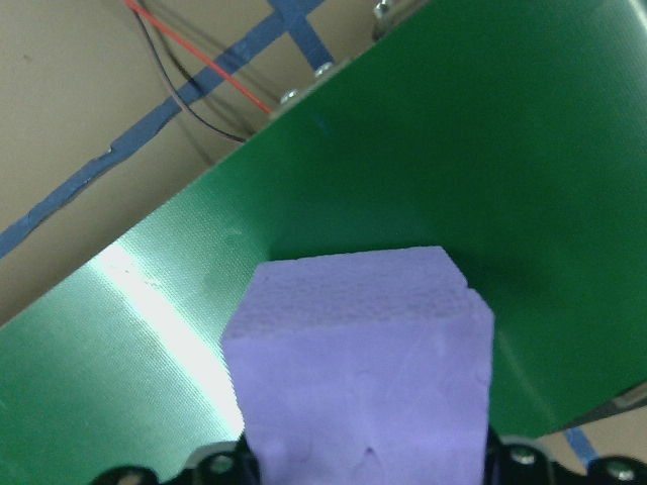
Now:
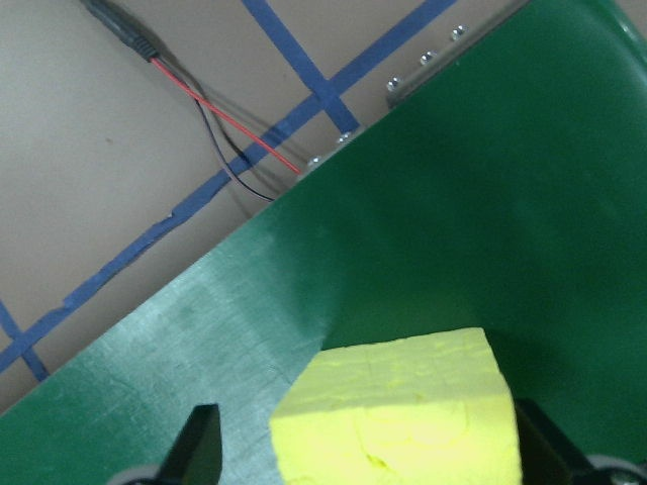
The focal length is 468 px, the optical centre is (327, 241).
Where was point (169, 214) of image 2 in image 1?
[108, 149]
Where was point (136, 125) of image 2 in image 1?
[61, 40]
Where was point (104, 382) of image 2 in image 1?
[48, 344]
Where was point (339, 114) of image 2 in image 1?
[305, 38]
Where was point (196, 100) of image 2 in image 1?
[135, 11]
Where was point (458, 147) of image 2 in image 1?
[452, 85]
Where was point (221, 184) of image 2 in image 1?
[170, 115]
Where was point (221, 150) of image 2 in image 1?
[168, 73]
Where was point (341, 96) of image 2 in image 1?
[307, 16]
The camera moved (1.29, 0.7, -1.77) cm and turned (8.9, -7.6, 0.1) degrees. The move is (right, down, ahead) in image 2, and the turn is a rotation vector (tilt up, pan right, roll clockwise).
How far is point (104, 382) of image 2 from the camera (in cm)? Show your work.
Match in image 1: (48, 344)
Lens distortion: small
Corrected for the turn = (48, 344) rotated by (-8.9, 7.6, -0.1) degrees = (116, 414)
Shift in y = 414 - 382 = 32 px
Pixels from centre = 414 - 241 = 173 px
Depth = (focal length * move down - pixels from centre * move ahead) / shift = (468 * 0.7 - 173 * (-1.77)) / 32 = (327.6 - (-306.21)) / 32 = 633.81 / 32 = 19.8 cm
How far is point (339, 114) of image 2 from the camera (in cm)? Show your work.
Match in image 1: (305, 38)
Lens distortion: small
Corrected for the turn = (305, 38) rotated by (-8.9, 7.6, -0.1) degrees = (367, 119)
Shift in x = 367 - 339 = 28 px
Pixels from centre = 367 - 327 = 40 px
Depth = (focal length * move right - pixels from centre * move ahead) / shift = (468 * 1.29 - 40 * (-1.77)) / 28 = (603.72 - (-70.8)) / 28 = 674.52 / 28 = 24.1 cm
